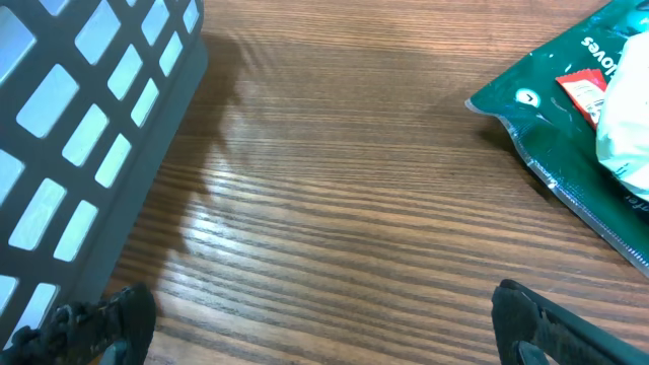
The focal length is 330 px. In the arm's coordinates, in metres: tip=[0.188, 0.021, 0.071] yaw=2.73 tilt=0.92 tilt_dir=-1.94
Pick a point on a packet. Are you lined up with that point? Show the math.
Packet: at (523, 97)
Spot straight below the gripper: (332, 320)
Offset right in the picture ≈ 0.121 m
Offset up in the picture ≈ 0.129 m
Picture right, in the arm's axes = (cos(yaw), sin(yaw)) = (cos(2.73), sin(2.73)) = (-0.916, 0.400)
Picture up, in the arm's axes = (-sin(yaw), cos(yaw)) = (-0.400, -0.916)
Move = offset right × picture right + offset up × picture up = 0.121 × (-0.916, 0.400) + 0.129 × (-0.400, -0.916) = (-0.162, -0.070) m
Target = tip + move = (0.188, 0.021) + (-0.162, -0.070) = (0.026, -0.049) m
Distance to move = √((-0.162)² + (-0.070)²) = 0.176 m
Lined up (within 0.02 m)? 0.176 ≥ 0.02, so no
